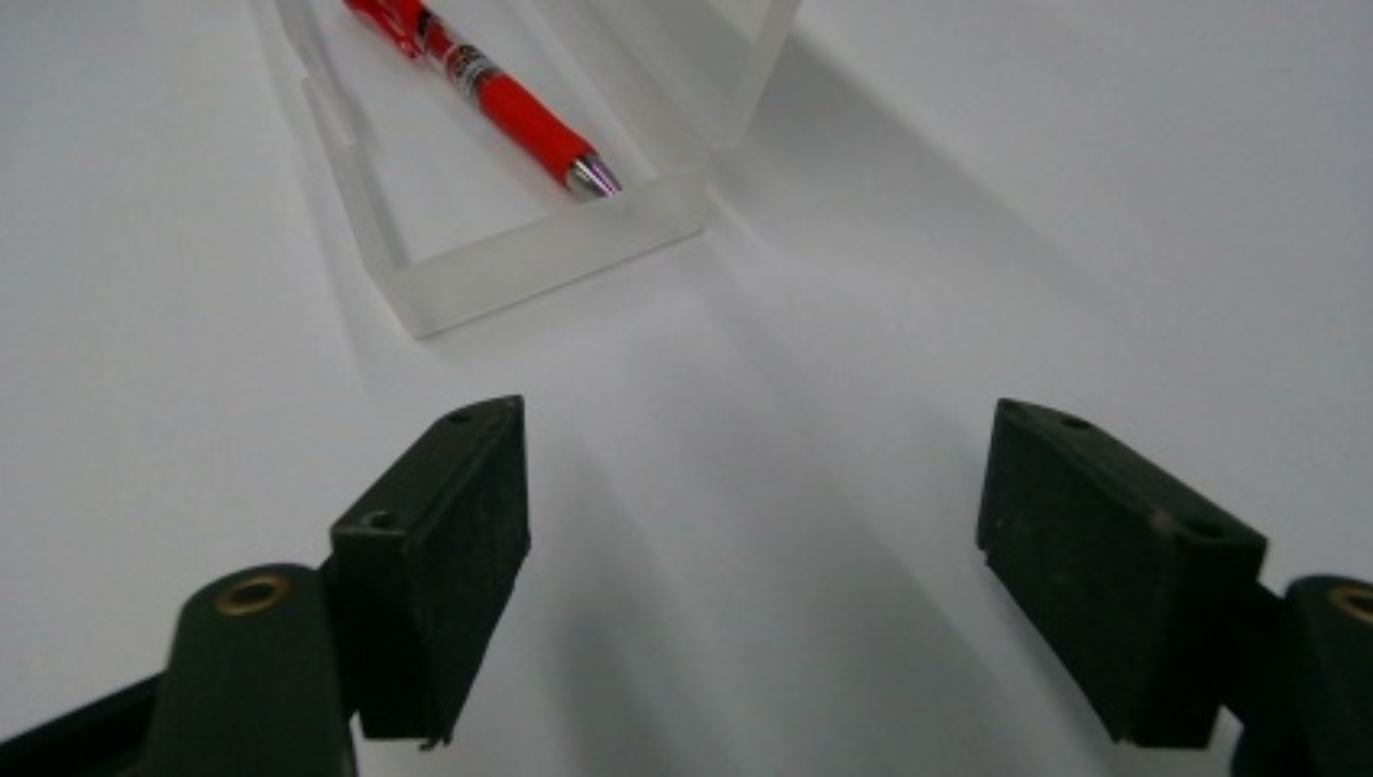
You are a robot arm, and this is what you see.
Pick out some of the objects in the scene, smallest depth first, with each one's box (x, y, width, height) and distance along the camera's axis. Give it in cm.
1. clear plastic box: [275, 0, 525, 337], 16.3 cm
2. red pen: [343, 0, 279, 201], 18.6 cm

